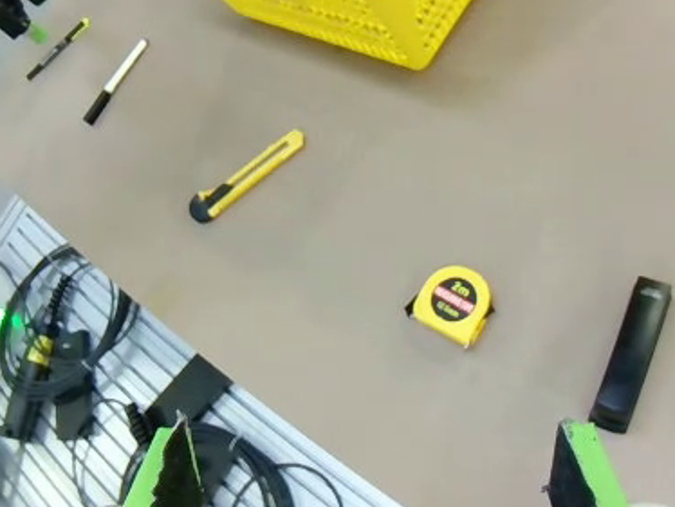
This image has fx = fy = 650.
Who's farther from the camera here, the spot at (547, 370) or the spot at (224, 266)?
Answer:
the spot at (224, 266)
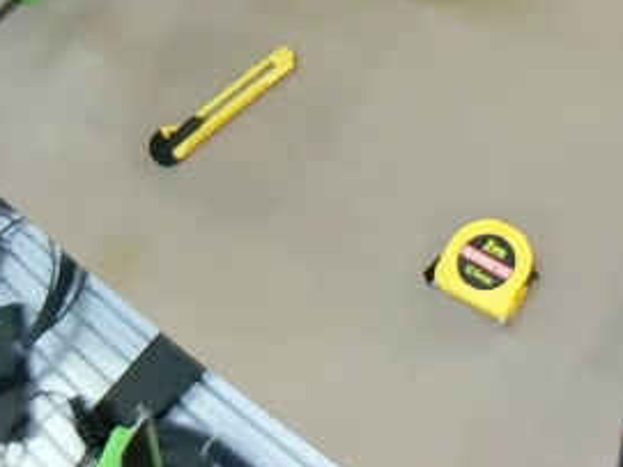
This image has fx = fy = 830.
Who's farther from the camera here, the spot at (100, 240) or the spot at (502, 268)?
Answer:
the spot at (100, 240)
